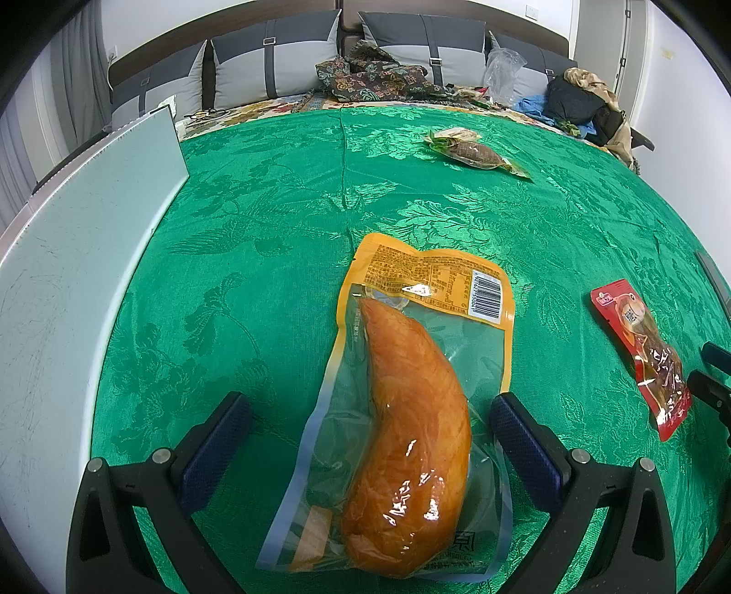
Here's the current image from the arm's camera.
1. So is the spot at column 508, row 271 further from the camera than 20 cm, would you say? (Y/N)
N.
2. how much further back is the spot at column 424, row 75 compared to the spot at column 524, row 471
About 67.1 cm.
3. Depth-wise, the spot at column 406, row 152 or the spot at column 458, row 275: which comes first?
The spot at column 458, row 275.
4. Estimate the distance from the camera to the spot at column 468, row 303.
About 13.6 cm.
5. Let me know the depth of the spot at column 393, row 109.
About 38.1 cm.
